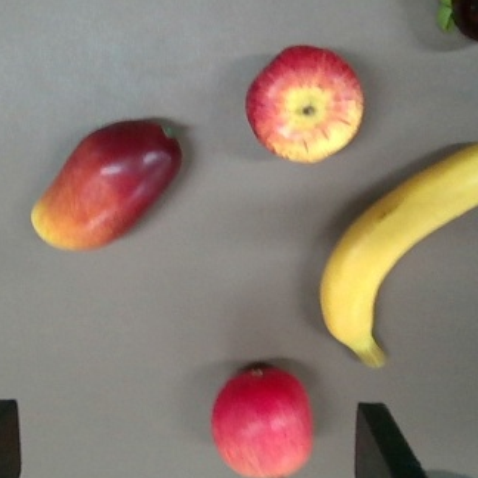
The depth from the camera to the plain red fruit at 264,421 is 40.4 cm.
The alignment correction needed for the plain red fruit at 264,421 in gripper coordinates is 3.9 cm to the right and 10.4 cm down.
